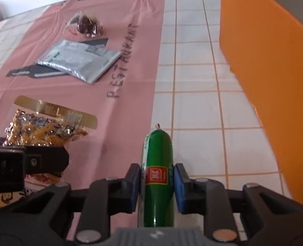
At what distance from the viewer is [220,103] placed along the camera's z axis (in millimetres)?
235

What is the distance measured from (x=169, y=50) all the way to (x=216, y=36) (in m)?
0.075

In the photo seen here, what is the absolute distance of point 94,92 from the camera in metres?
0.271

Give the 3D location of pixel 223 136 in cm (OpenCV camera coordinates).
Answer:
(6.8, 1.3, 21.2)

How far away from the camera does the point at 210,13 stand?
34.7 centimetres

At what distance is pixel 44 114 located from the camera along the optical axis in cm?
18.8

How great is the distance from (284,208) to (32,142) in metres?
0.173

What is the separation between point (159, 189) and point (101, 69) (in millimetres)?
206

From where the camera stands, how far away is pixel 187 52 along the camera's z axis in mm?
292

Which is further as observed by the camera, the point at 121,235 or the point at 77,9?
the point at 77,9

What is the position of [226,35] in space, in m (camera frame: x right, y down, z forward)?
(0.089, -0.103, 0.252)

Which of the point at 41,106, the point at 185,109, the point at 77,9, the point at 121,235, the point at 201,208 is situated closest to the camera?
the point at 121,235

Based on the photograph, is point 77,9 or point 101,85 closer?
point 101,85

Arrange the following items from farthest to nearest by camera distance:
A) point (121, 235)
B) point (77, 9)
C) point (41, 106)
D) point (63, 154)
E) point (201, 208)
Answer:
1. point (77, 9)
2. point (41, 106)
3. point (63, 154)
4. point (201, 208)
5. point (121, 235)

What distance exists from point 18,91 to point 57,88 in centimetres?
7.0

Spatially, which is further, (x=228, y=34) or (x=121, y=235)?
(x=228, y=34)

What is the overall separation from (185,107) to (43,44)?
11.53 inches

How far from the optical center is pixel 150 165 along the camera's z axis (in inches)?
5.20

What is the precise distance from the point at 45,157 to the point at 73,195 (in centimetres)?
6.8

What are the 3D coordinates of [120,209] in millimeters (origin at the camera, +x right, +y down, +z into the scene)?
(-13, 38, 95)

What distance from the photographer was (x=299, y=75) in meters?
0.132

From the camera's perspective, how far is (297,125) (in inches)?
5.75

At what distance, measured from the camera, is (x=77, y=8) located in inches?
17.17
